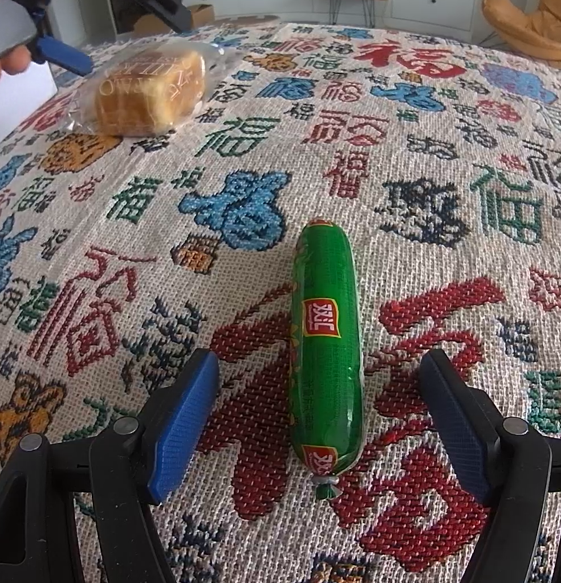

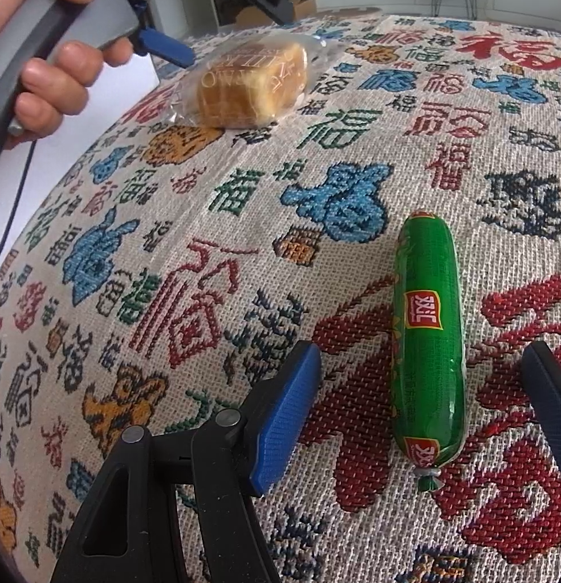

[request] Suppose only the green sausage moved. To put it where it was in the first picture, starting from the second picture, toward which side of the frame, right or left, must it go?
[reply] Left.
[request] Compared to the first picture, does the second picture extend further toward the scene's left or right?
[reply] Left.
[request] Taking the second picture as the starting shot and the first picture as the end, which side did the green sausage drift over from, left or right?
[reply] Right.
